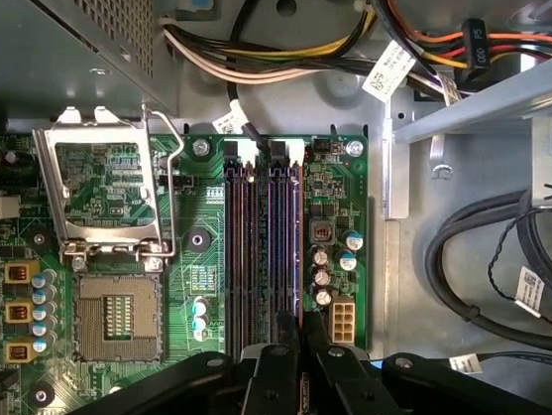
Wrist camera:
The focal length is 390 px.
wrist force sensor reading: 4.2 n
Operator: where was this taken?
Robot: inside an open computer case
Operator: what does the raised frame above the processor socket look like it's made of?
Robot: it looks like it's made of shiny metal.
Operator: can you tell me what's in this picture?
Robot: a black gripper is reaching over a green circuit board with an open processor socket and memory slots, with bundles of cables around it.
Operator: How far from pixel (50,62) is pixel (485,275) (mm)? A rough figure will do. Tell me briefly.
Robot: Estimated: 214 mm.
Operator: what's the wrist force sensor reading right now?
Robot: 4.2 n
